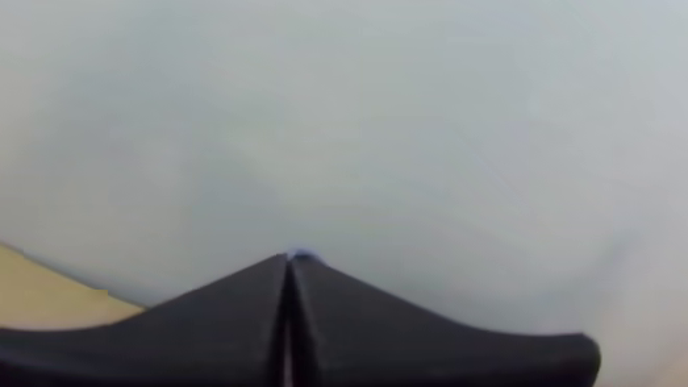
**Camera-wise, point [491, 145] or point [474, 308], which is closer? Reply in plain English.**
That would be point [491, 145].

**What's the as-the-crow-flies distance from point [491, 145] to point [571, 321]? Report lengths in cm. Reply in plain English.**
Just about 38.6cm.

**Distance from point [474, 308] to point [365, 212]? Report lengths in cm. Reply in plain English.**
About 23.3cm apart.

**What's the camera depth reading for point [296, 202]? Report lengths in cm. Reply in plain English.**
It's 44.3cm away.

**Measure the straight-line distance from point [296, 202] to point [547, 155]. Report lengths in cm. Reply in plain English.**
approx 25.8cm

**How far back from the lens is point [579, 140]? Report lengths in cm. Reply in plain English.**
I'd say 42.1cm.

